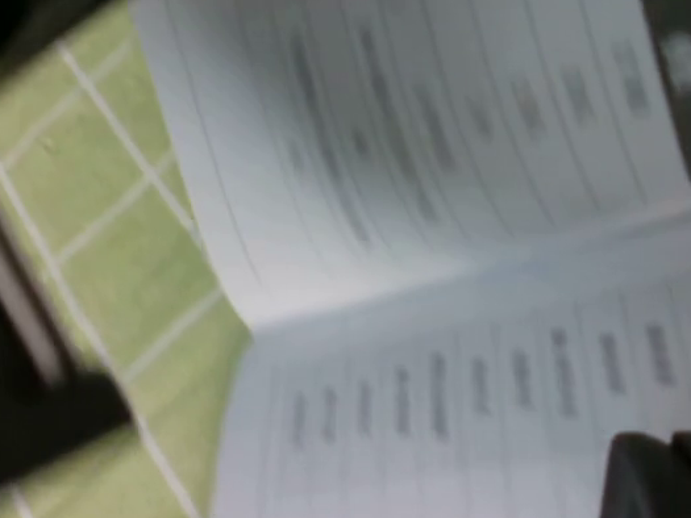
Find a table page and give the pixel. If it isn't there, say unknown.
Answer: x=481, y=381
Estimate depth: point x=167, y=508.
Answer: 18.7 cm
